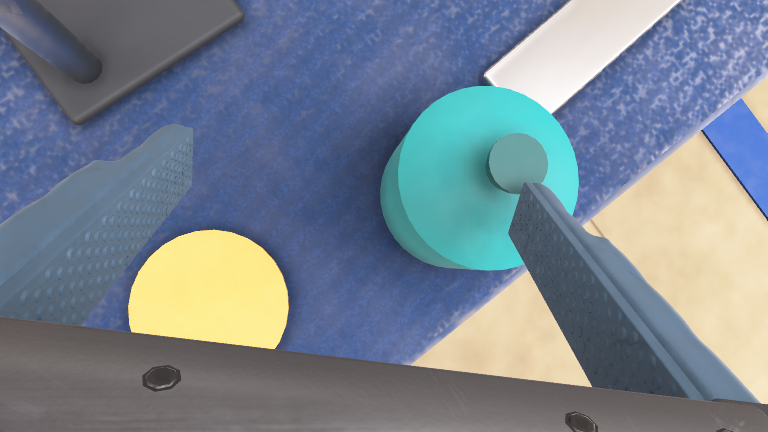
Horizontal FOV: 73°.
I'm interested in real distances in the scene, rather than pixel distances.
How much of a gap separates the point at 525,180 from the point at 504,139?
0.064 ft

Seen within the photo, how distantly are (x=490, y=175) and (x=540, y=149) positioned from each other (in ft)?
0.080

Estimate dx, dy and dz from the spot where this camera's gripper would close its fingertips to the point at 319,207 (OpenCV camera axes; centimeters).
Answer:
(-3.0, 0.8, 11.4)

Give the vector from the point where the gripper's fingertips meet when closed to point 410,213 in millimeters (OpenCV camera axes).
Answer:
(22, 12, 43)

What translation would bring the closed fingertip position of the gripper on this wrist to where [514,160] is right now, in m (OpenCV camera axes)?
(0.065, -0.011, 0.013)

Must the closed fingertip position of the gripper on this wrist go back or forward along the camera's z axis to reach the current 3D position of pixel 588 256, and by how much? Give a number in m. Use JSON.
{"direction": "back", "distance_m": 0.052}

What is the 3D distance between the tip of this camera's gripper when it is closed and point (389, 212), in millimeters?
92

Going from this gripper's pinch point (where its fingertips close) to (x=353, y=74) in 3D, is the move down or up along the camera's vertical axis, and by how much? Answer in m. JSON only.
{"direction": "up", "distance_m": 0.077}

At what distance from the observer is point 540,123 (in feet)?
0.842

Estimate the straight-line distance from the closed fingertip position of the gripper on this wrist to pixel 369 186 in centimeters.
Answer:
11.9

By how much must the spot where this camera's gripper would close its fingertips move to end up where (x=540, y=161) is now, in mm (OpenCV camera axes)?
(76, -10, 15)

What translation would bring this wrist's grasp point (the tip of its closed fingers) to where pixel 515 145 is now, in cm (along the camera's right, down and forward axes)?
(6.5, -1.7, 1.4)

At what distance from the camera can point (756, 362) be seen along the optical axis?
1191mm

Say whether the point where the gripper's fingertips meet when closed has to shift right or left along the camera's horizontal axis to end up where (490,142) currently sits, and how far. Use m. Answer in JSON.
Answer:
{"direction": "right", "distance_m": 0.059}

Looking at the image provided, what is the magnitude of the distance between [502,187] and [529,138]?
25 mm

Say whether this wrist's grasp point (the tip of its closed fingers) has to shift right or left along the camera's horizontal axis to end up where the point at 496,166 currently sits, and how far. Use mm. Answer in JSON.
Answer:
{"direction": "right", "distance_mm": 57}

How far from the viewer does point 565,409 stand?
0.077 metres

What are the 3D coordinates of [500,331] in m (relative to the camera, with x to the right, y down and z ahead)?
(0.250, 0.248, 1.124)

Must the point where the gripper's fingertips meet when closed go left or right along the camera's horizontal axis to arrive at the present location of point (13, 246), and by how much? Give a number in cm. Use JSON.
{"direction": "left", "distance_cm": 6.6}

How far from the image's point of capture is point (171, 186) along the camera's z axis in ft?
0.587
